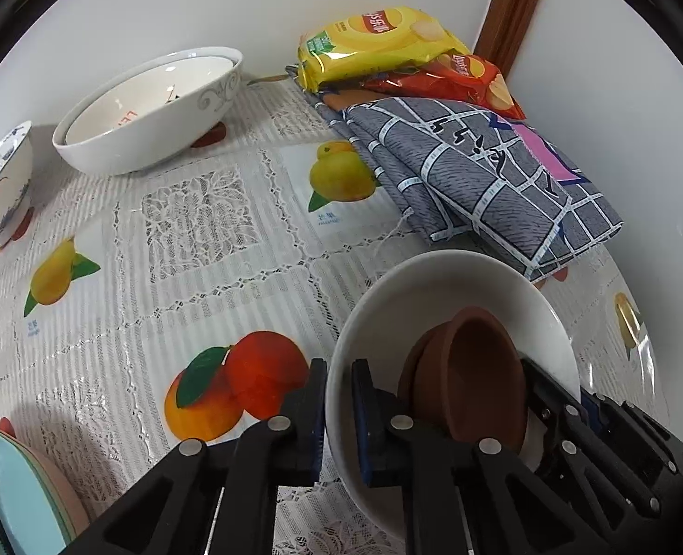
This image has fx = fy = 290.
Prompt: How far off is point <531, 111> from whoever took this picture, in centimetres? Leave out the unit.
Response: 36.7

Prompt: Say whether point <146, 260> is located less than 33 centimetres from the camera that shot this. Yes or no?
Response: Yes

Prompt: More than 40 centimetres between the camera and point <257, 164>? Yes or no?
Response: No

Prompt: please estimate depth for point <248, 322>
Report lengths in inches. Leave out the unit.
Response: 5.9

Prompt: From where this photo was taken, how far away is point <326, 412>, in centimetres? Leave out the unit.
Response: 8.2

